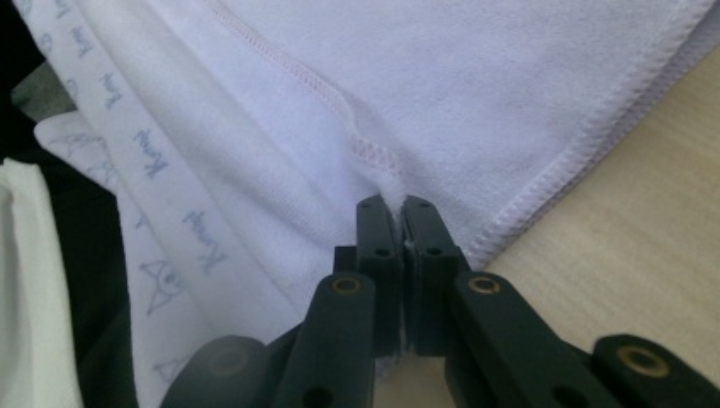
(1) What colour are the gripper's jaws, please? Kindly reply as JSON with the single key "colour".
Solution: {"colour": "black"}
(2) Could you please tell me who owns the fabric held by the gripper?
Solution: Sorry, the photo can't show that.
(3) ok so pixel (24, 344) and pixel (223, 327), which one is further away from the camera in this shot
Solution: Pixel (24, 344).
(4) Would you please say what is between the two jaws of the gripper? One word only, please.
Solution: Fabric
